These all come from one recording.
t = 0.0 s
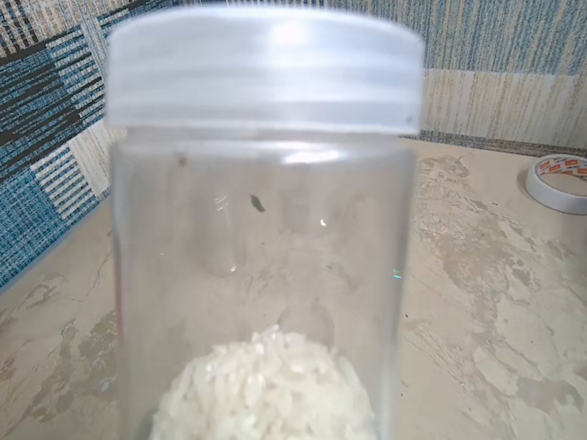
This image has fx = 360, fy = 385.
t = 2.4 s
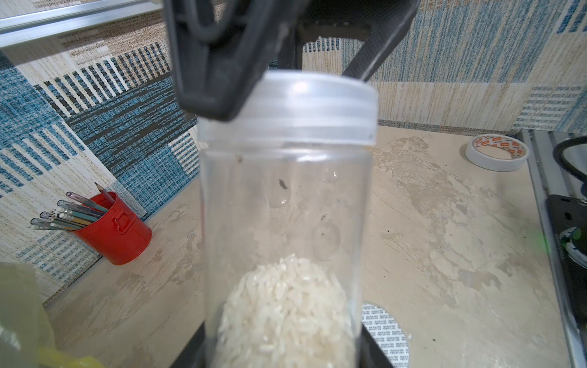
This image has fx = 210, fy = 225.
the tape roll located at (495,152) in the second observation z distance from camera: 17.0 in
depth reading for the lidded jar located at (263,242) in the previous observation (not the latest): 2.6 in
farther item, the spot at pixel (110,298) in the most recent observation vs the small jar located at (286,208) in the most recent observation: the spot at pixel (110,298) in the most recent observation
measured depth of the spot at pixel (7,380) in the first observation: 15.1 in
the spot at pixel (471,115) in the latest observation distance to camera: 20.0 in
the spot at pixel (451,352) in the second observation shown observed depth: 9.6 in
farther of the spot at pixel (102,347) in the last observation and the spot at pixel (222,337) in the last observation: the spot at pixel (102,347) in the last observation
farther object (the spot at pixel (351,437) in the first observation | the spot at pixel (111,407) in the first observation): the spot at pixel (111,407) in the first observation
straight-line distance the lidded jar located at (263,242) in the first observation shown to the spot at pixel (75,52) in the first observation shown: 25.1 in
